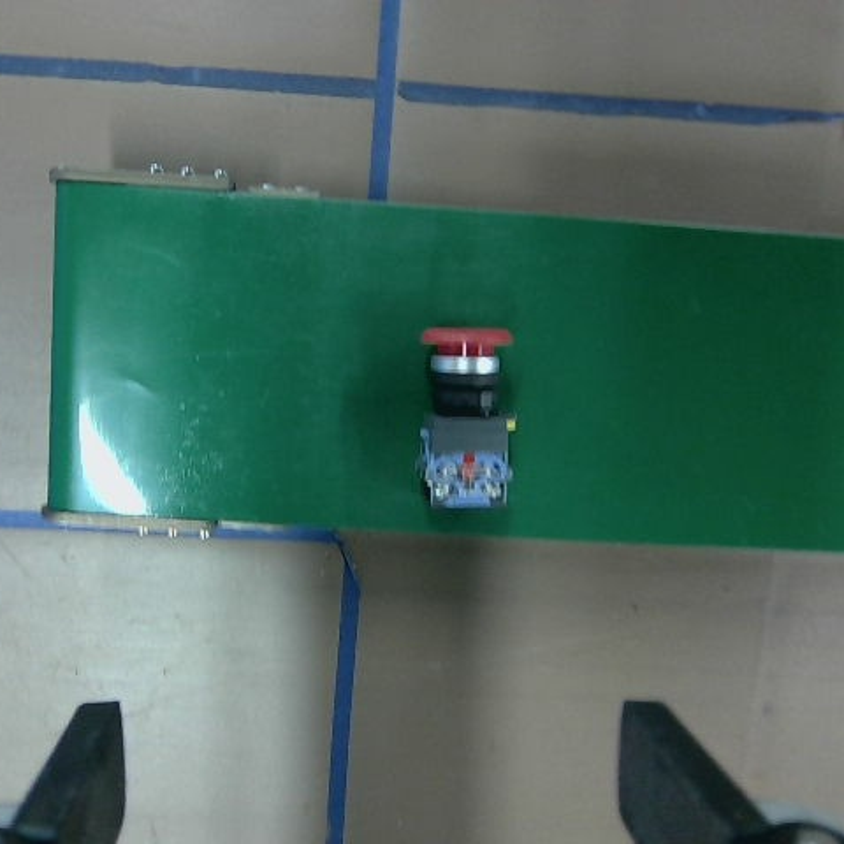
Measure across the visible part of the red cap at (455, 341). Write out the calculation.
True size ≈ 4.1 cm
Endpoints: (422, 341), (512, 341)
Size in the image = 512 - 422 = 90 px
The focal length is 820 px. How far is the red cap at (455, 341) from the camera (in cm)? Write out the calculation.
Depth = focal length · true size / size in the image = 820 · 4.1 / 90 = 37.4 cm
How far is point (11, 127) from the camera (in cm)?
42.2
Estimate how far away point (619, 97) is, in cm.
42.7
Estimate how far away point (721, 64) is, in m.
0.428
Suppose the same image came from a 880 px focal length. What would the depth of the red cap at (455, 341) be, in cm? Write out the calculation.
Depth = focal length · true size / size in the image = 880 · 4.1 / 90 = 40.1 cm
